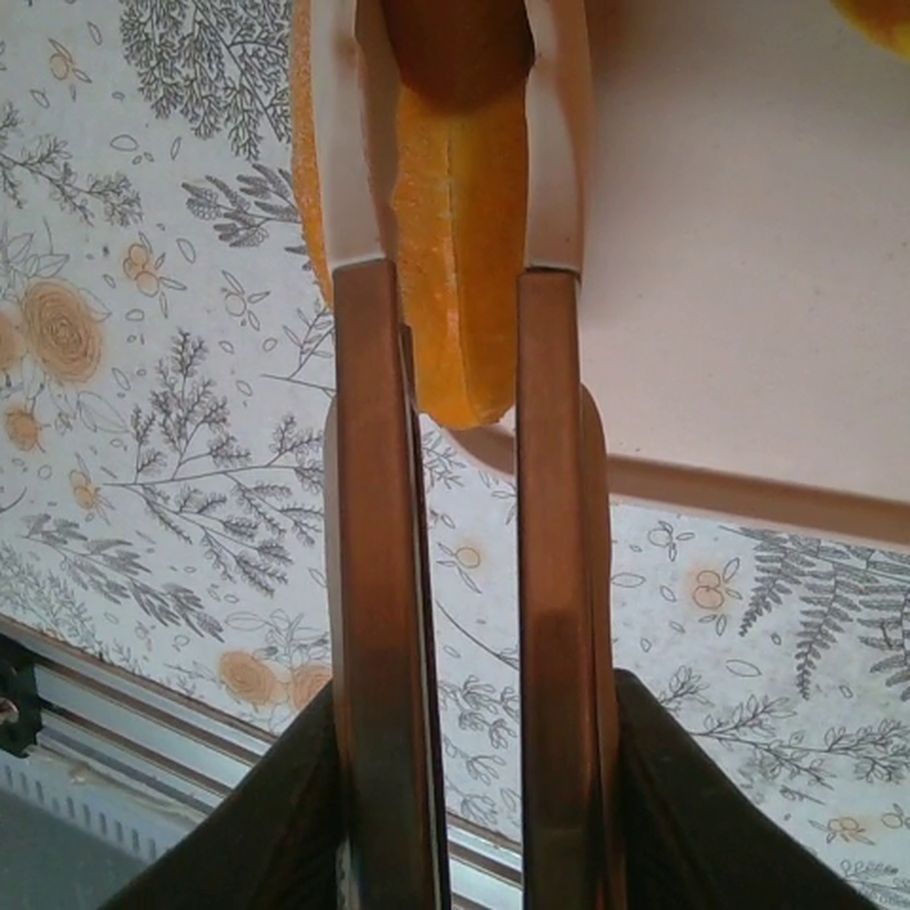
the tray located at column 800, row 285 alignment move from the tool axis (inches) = 3.2 right; 1.1 up
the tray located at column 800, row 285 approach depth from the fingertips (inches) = 4.3
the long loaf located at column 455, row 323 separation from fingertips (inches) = 2.9
